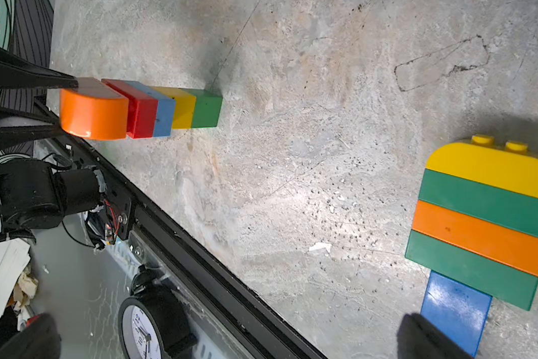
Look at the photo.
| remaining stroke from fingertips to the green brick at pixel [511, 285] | 7.4cm |
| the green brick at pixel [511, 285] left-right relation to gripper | right |
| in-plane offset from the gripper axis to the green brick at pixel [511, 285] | right by 15.8cm, then down by 6.2cm |
